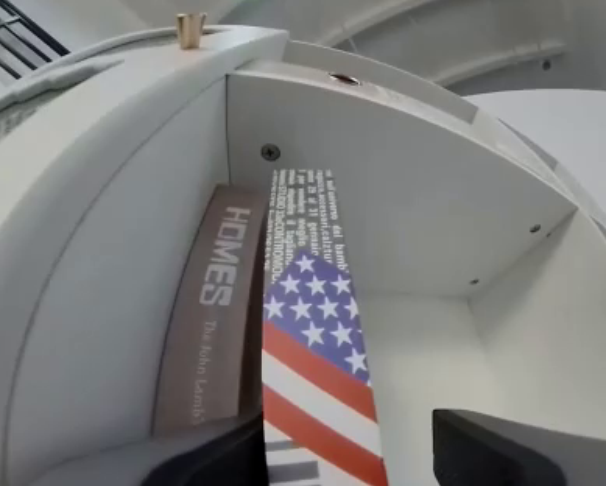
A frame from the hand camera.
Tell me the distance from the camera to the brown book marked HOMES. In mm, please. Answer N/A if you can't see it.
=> 113
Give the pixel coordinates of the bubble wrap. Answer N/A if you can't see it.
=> N/A
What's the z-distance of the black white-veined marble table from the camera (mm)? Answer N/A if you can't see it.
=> N/A
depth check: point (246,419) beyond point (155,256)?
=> no
